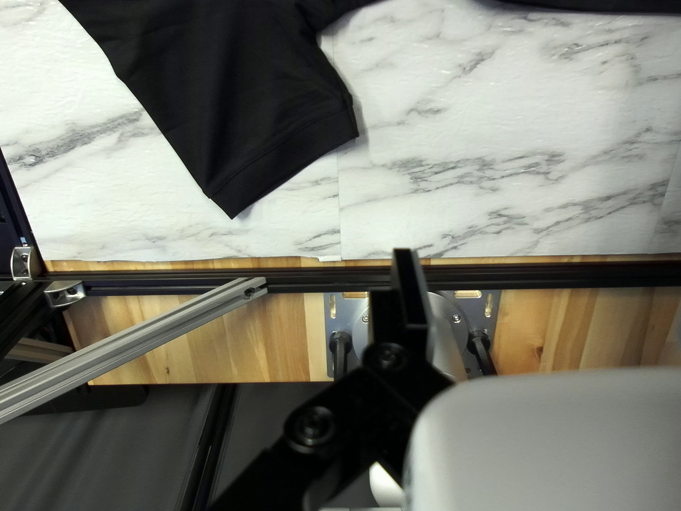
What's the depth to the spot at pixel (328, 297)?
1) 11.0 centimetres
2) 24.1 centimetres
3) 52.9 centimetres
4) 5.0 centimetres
3
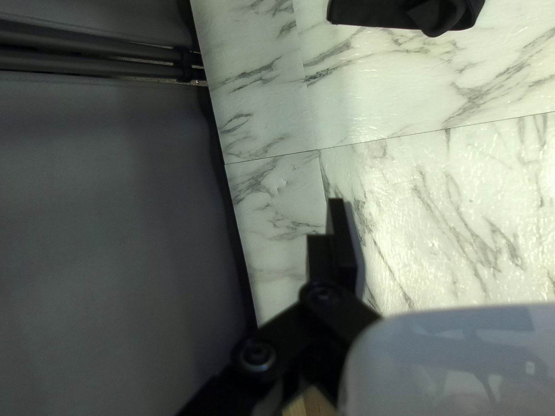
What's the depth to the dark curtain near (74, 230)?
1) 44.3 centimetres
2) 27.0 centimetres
1
